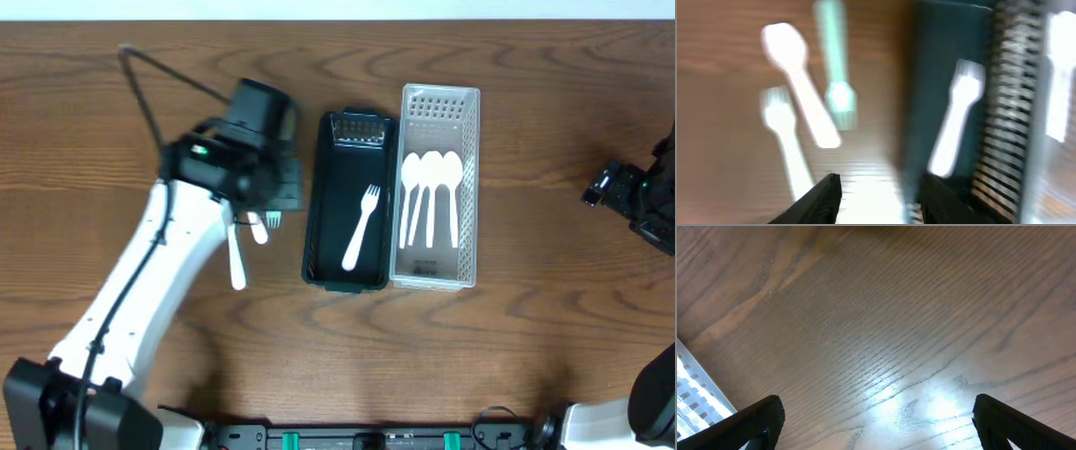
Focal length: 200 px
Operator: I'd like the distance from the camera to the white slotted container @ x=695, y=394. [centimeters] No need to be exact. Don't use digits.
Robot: twenty-two centimetres
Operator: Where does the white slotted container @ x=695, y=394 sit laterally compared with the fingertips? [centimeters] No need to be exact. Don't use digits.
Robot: left: twenty centimetres
